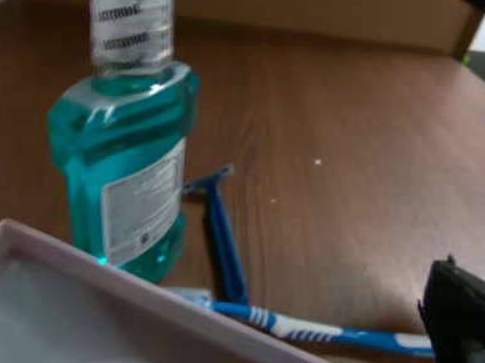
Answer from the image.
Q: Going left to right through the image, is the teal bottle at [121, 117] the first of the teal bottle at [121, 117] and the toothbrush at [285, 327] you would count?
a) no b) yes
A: b) yes
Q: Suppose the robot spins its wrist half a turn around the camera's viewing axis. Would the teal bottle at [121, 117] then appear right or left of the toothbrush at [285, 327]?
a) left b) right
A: b) right
